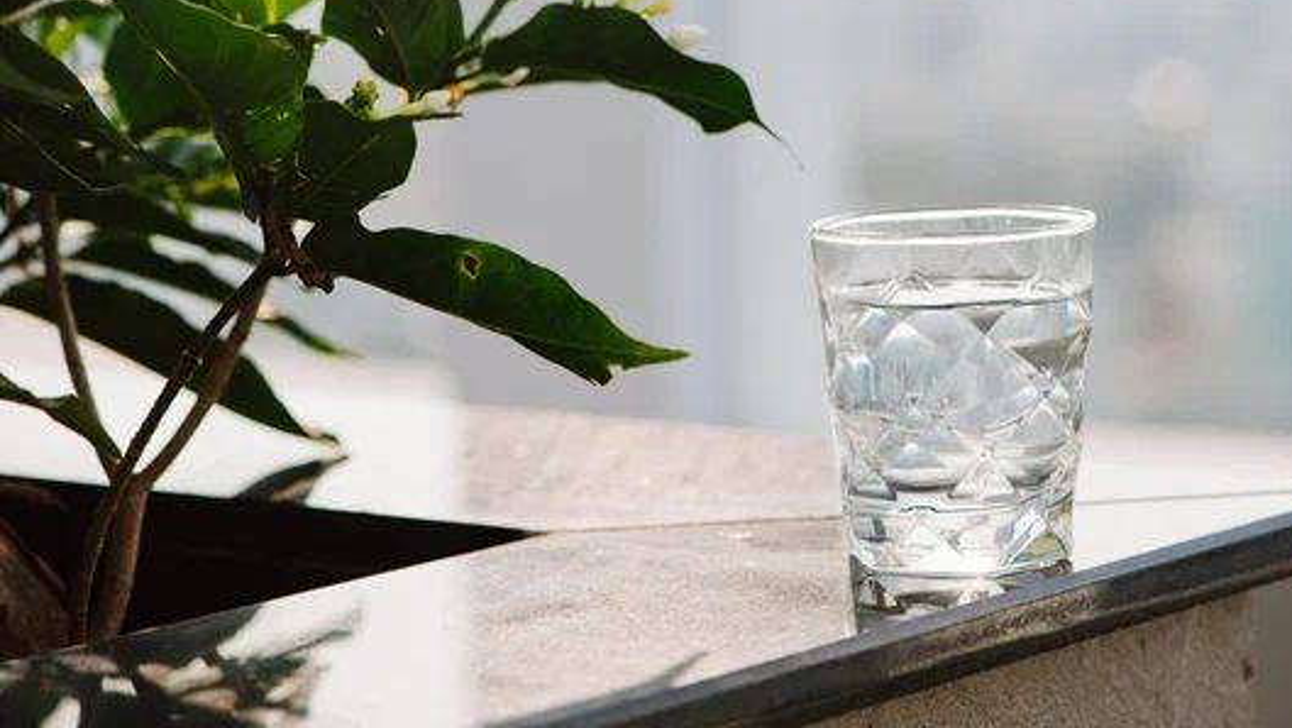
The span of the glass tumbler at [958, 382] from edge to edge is 7.0 cm.
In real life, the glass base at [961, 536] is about 6.2 cm long.
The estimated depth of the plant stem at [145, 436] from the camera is 83.2 cm.
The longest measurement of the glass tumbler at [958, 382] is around 10.3 cm.
